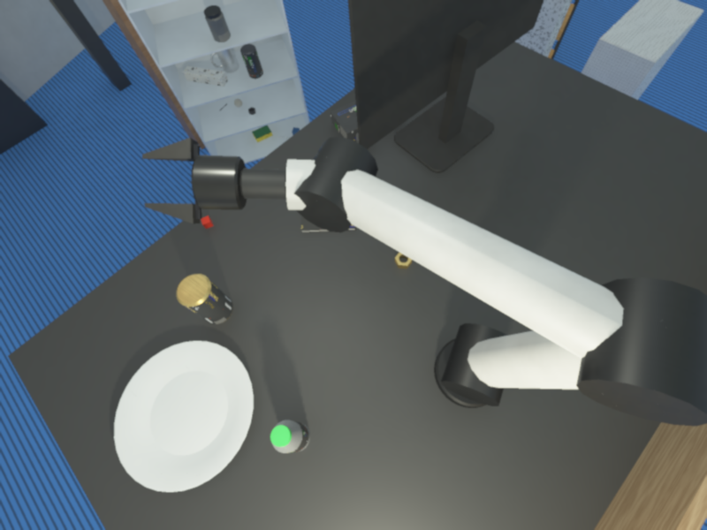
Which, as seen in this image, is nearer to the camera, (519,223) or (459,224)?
(459,224)

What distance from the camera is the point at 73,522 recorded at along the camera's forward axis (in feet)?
4.35

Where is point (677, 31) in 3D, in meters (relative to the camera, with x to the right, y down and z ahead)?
(1.178, -0.850, 1.359)

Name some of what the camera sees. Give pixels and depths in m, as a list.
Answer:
- monitor [427, 65]: 0.714 m
- bottle [290, 436]: 0.574 m
- can [204, 299]: 0.685 m
- plate [183, 416]: 0.710 m

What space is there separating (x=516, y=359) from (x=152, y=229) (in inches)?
72.46

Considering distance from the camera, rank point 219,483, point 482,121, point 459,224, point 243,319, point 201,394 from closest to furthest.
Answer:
point 459,224
point 219,483
point 201,394
point 243,319
point 482,121

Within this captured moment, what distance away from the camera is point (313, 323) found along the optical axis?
77.5 cm

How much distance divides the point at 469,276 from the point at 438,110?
71.9cm

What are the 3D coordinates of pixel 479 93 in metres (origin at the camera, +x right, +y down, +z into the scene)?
(0.345, -0.470, 1.022)

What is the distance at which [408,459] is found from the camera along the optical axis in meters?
0.66

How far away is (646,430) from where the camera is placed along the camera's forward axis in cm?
65.0

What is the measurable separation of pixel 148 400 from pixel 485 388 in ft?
2.04

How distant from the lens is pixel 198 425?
0.70m

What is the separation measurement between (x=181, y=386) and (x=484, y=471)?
22.92 inches

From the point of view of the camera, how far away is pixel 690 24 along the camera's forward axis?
54.03 inches

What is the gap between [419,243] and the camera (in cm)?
44.9

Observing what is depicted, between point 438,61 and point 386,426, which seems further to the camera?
point 438,61

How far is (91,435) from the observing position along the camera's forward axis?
0.71 meters
